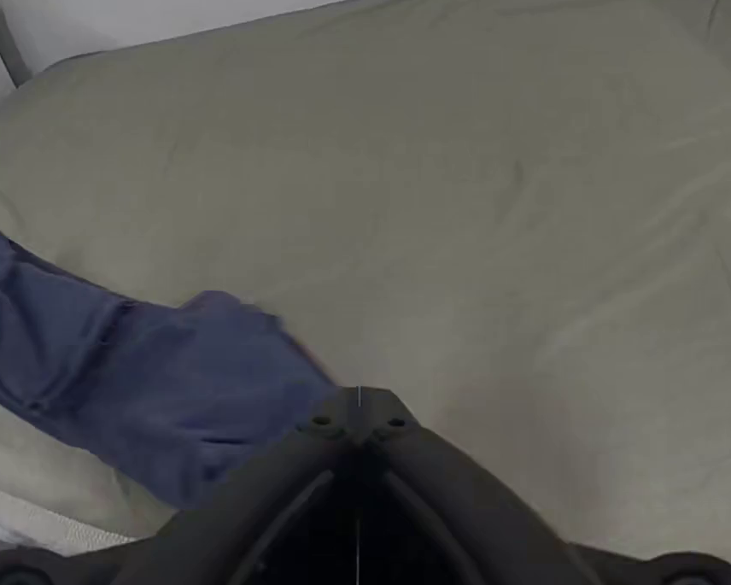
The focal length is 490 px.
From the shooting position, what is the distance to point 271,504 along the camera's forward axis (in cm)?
7.4

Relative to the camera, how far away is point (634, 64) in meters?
0.577

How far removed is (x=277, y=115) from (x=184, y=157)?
14.7 cm

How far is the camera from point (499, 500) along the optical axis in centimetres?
7.2

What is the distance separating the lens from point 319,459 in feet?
0.283

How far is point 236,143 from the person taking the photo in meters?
0.627

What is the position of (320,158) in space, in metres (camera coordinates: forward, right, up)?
(0.564, -0.054, 0.160)

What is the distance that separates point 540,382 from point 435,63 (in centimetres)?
54.5

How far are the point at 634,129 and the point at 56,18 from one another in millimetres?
1611

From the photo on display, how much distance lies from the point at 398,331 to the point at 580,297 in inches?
5.97

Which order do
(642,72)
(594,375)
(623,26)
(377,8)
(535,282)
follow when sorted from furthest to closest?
(377,8) > (623,26) > (642,72) > (535,282) > (594,375)

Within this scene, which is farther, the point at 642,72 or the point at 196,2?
the point at 196,2

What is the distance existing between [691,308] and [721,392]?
3.07 inches

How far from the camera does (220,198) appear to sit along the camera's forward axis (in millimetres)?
549

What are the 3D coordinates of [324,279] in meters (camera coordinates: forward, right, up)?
(0.441, -0.037, 0.011)

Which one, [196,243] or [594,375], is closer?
[594,375]

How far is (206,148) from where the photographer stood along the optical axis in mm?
635

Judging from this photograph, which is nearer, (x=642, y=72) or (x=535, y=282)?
(x=535, y=282)

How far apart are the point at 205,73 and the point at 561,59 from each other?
66.2 cm

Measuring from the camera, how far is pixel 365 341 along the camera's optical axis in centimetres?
39.2

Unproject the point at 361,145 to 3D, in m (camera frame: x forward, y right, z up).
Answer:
(0.566, -0.005, 0.176)

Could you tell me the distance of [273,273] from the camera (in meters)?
0.455

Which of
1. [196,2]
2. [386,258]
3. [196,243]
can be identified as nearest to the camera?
[386,258]
